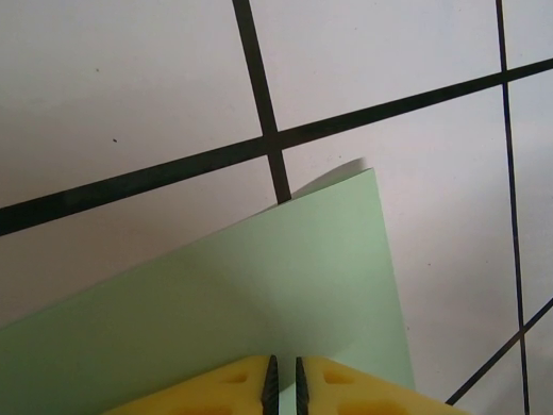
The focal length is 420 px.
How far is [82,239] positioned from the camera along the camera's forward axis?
0.07 m

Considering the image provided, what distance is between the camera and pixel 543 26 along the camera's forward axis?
0.515 feet

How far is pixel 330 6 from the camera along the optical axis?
9.7 cm

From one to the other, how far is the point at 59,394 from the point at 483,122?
138 mm

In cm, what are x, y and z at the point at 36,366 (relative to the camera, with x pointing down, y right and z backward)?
(2.6, -3.9, -6.7)

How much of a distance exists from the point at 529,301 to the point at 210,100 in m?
0.16

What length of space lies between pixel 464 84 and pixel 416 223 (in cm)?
4.7

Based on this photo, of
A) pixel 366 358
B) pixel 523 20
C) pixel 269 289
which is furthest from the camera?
pixel 523 20

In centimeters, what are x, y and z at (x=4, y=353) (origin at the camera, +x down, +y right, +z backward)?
(2.3, -4.2, -6.4)

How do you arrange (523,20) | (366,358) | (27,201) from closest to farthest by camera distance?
(27,201), (366,358), (523,20)

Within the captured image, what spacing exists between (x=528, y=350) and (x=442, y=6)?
0.459ft

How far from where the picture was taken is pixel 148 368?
0.08m

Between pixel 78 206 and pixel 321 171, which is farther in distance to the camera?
pixel 321 171

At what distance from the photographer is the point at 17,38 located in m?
0.06

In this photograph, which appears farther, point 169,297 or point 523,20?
point 523,20

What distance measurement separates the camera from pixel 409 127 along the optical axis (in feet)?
0.38

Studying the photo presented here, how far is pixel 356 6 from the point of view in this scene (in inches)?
3.99

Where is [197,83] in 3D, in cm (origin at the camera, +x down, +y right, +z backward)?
(-2.3, -1.5, -7.9)

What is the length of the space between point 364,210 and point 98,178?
64 mm

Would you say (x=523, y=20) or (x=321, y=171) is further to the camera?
(x=523, y=20)

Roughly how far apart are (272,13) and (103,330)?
7.0 centimetres

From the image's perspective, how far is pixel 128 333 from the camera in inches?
2.94

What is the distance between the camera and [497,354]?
156 mm
